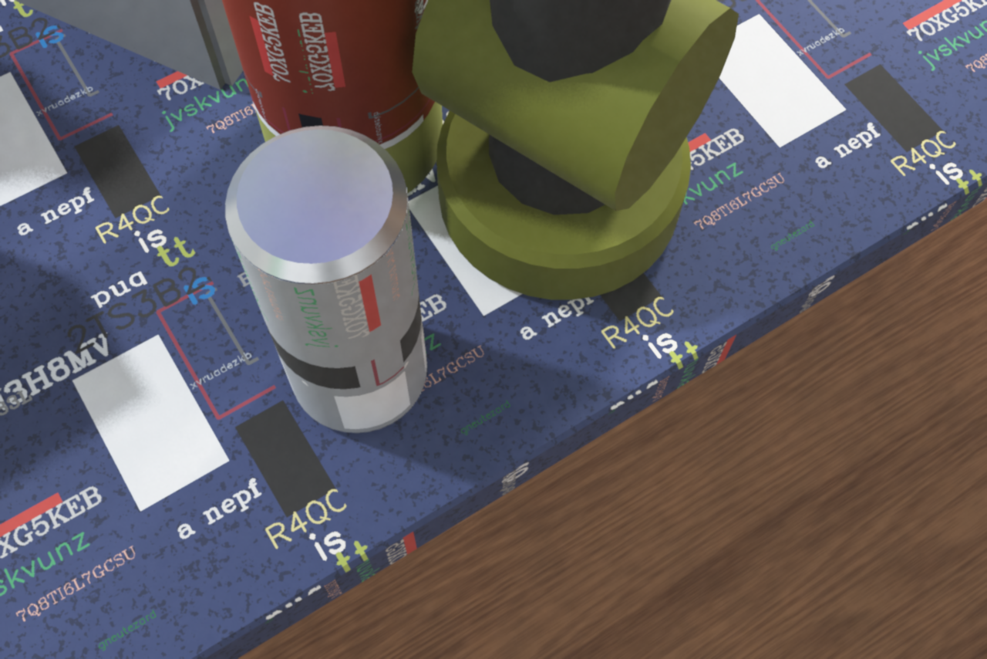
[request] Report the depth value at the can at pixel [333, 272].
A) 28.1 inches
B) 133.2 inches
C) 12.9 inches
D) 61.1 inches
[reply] C) 12.9 inches
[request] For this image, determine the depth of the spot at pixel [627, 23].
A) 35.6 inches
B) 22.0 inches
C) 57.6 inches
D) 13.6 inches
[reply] D) 13.6 inches
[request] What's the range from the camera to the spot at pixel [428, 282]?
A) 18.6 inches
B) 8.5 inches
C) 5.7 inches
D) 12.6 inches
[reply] A) 18.6 inches
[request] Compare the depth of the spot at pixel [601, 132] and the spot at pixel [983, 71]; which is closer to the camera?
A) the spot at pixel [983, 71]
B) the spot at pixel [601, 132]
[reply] B) the spot at pixel [601, 132]
